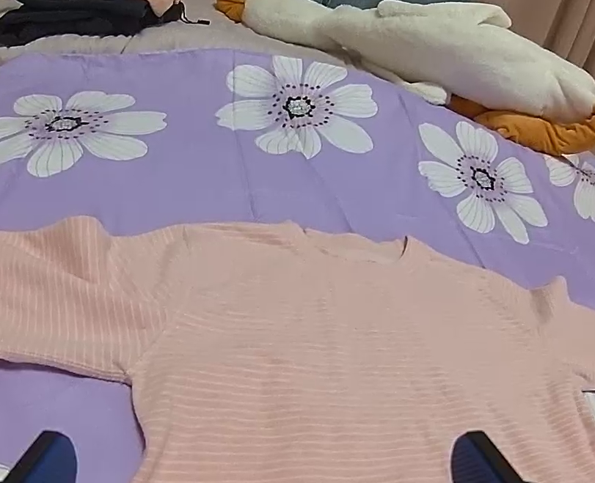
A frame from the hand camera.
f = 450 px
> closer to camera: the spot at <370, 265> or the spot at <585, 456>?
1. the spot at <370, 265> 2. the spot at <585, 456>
2. the spot at <585, 456>
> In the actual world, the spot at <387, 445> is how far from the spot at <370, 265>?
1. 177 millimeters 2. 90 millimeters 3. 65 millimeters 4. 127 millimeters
1. 177 millimeters
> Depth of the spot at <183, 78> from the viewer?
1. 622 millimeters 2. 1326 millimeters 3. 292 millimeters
1. 622 millimeters
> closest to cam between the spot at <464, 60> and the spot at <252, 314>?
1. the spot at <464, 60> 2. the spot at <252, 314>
2. the spot at <252, 314>
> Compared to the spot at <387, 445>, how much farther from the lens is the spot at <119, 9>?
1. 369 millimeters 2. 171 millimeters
1. 369 millimeters
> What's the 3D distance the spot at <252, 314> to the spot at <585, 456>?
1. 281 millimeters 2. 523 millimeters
1. 281 millimeters
